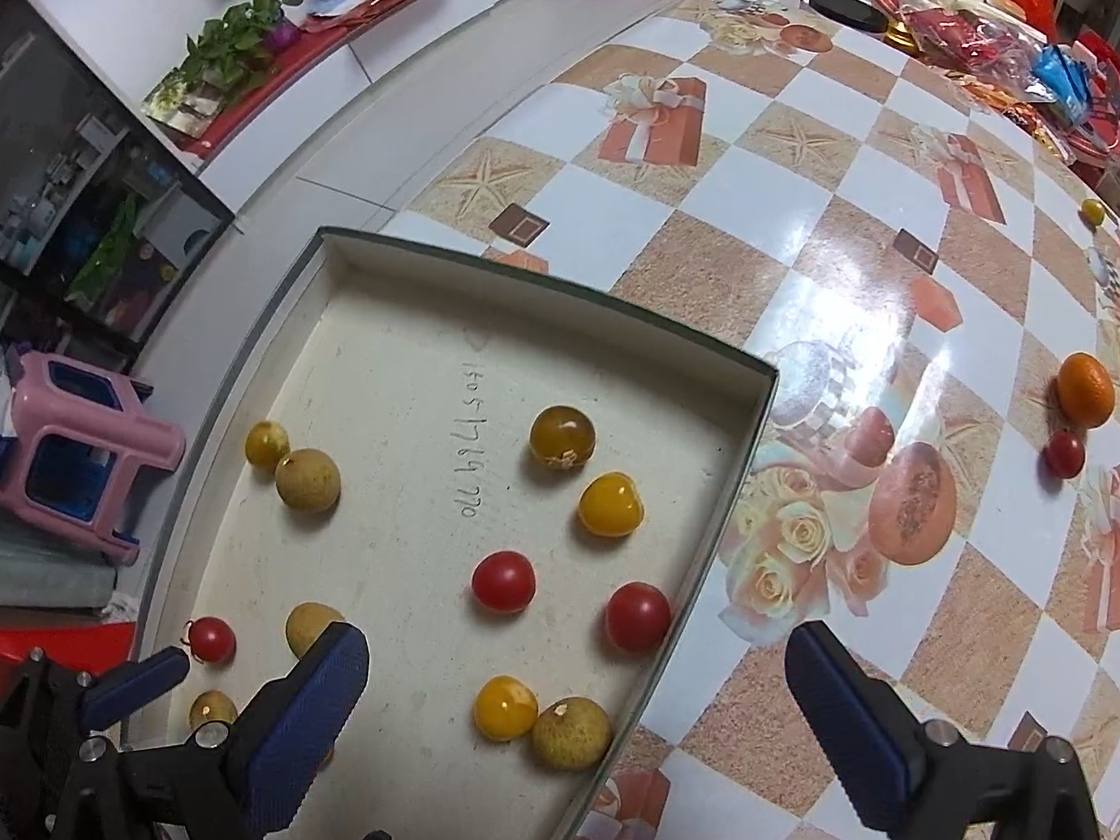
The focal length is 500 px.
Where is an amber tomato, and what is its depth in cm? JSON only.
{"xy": [562, 437], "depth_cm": 16.8}
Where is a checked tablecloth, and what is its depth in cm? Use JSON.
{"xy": [832, 256], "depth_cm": 19.7}
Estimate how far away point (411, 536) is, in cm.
18.6
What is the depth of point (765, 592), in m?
0.171
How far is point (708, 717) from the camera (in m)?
0.164
